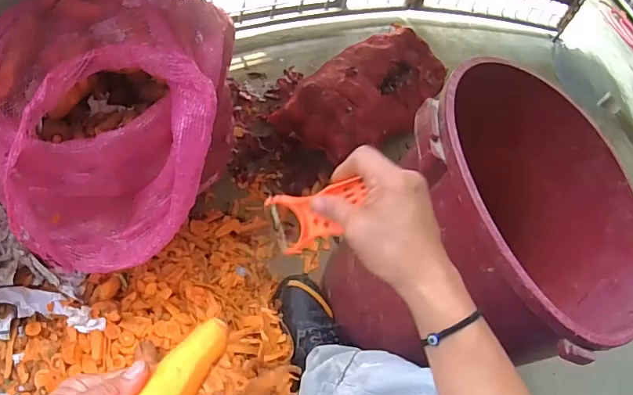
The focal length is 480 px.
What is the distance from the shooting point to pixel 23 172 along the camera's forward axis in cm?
61.0

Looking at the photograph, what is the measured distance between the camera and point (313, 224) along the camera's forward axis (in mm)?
454

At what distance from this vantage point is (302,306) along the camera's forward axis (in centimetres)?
86.0

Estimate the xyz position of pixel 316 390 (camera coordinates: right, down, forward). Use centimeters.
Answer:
(0.8, 29.2, 70.2)

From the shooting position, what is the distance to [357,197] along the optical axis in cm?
42.8

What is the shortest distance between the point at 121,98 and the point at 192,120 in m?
0.24

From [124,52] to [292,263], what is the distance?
0.56 metres

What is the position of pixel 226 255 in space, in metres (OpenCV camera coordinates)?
(-0.178, 0.116, 0.939)

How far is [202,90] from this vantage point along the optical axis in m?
0.62

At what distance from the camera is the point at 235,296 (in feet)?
2.84

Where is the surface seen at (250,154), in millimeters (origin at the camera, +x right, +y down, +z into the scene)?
(-147, -100, 1100)

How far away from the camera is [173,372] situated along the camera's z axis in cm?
29.0

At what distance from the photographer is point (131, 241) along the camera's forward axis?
0.71 meters

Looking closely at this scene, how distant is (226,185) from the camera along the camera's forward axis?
1.03 m
